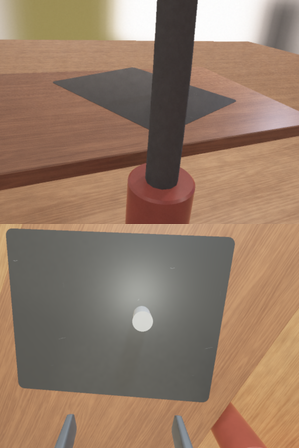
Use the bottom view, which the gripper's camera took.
On which side, left or right, of the fingers is the cylinder? Answer: Confirmed: right.
How far forward, along the gripper's axis, is the cylinder from the tips of the jaws? Answer: 19.7 cm forward.
